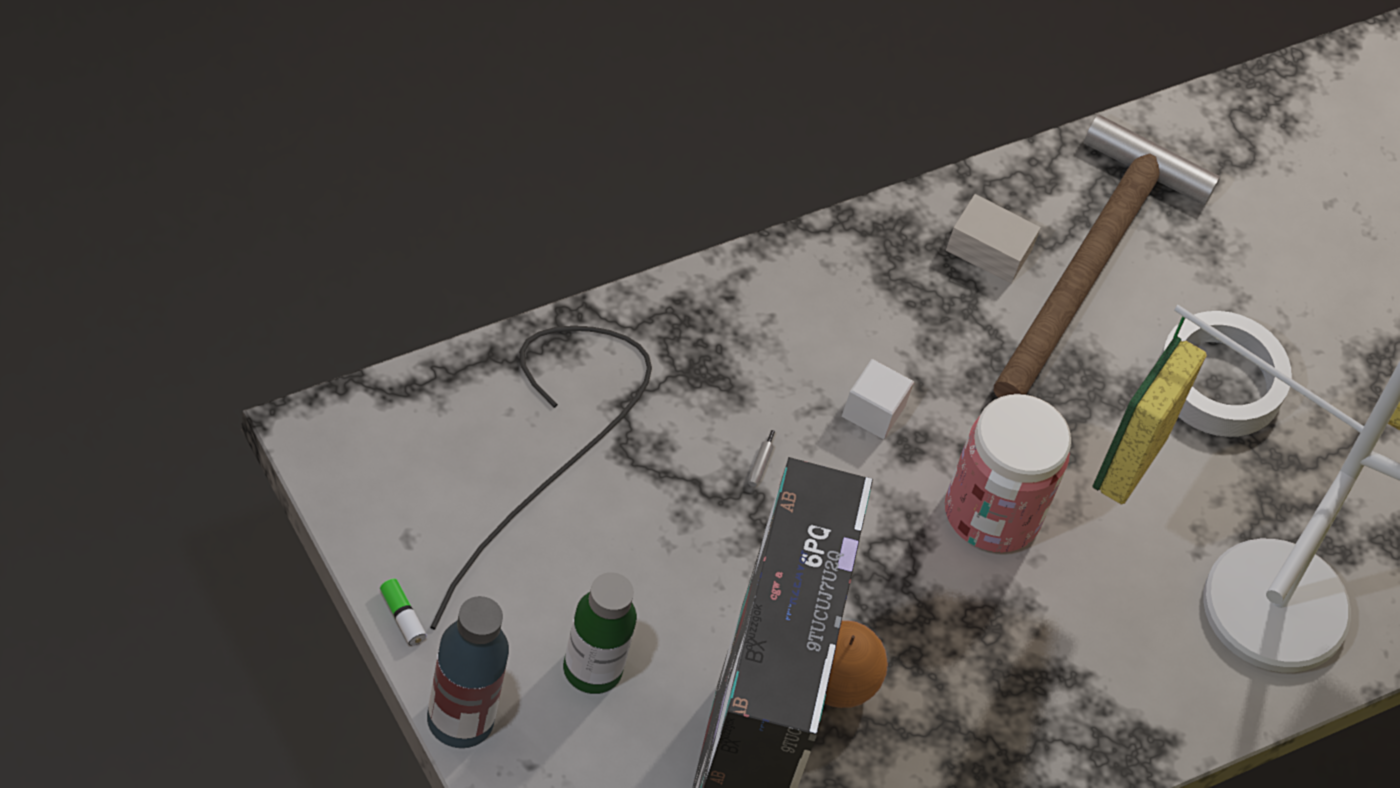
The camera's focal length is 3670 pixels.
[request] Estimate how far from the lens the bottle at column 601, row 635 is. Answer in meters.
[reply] 2.56
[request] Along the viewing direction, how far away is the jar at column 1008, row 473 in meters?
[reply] 2.65
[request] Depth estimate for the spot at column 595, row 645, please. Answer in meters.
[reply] 2.57
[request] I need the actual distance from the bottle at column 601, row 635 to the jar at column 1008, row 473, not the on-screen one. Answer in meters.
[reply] 0.33
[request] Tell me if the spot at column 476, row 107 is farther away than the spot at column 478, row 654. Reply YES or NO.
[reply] YES
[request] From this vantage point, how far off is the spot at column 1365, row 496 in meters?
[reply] 2.82
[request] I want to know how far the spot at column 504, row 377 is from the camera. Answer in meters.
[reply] 2.76
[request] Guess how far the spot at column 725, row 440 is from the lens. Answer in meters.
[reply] 2.76
